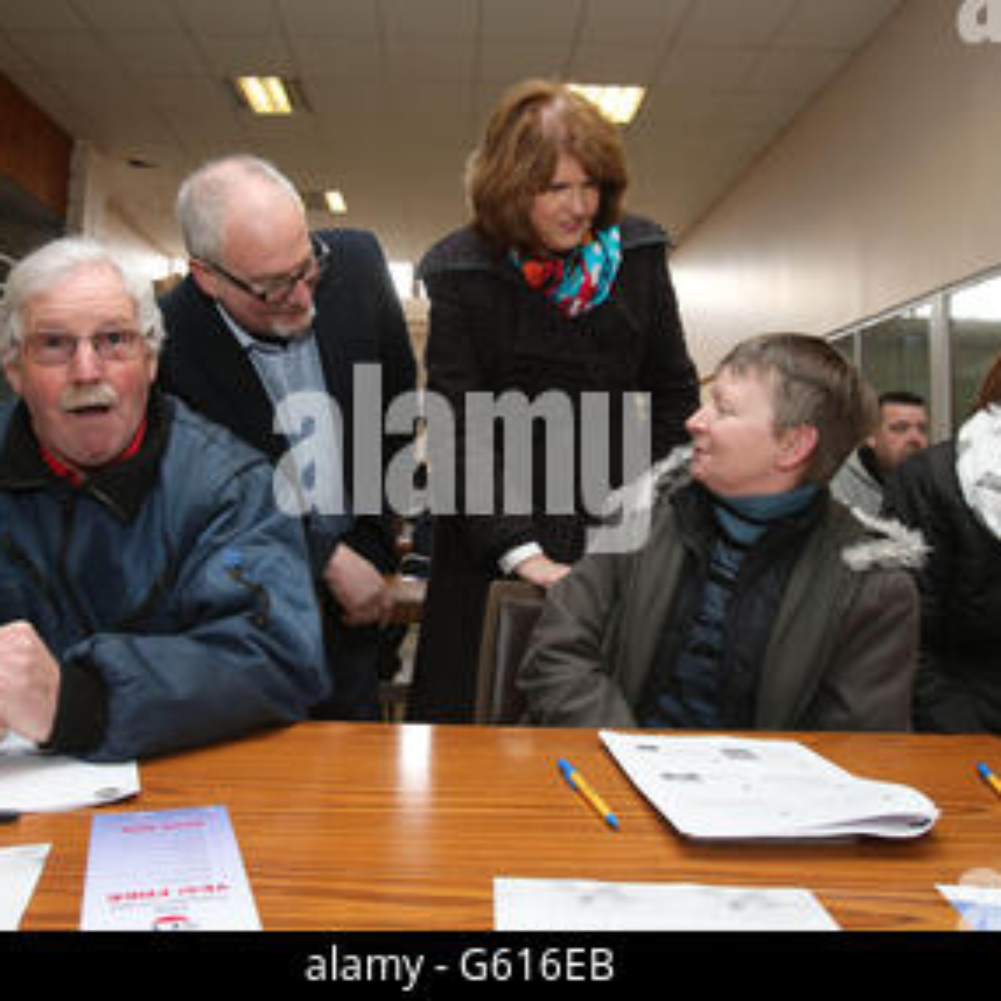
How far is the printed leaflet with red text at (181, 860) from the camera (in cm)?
65.1
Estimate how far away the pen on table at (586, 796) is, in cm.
85.8
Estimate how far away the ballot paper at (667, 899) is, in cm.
63.1
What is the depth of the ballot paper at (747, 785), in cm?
84.2
